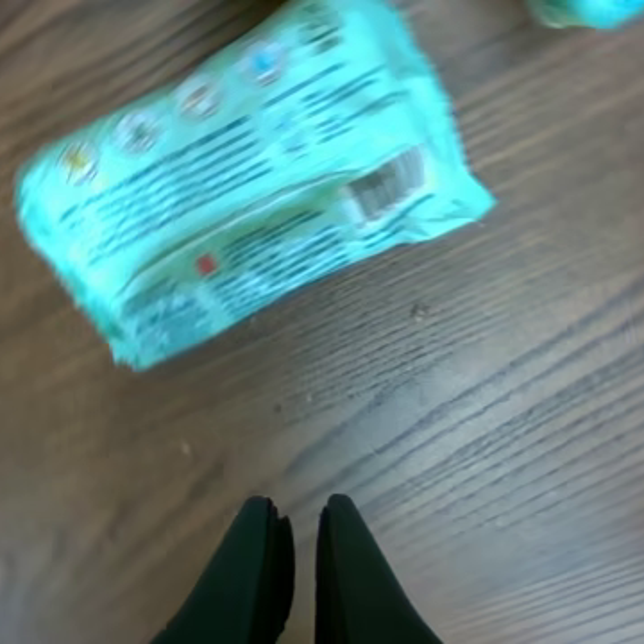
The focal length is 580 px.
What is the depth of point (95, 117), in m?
0.183
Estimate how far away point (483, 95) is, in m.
0.175
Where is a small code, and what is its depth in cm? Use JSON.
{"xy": [381, 188], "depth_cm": 16.4}
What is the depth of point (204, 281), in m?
0.174
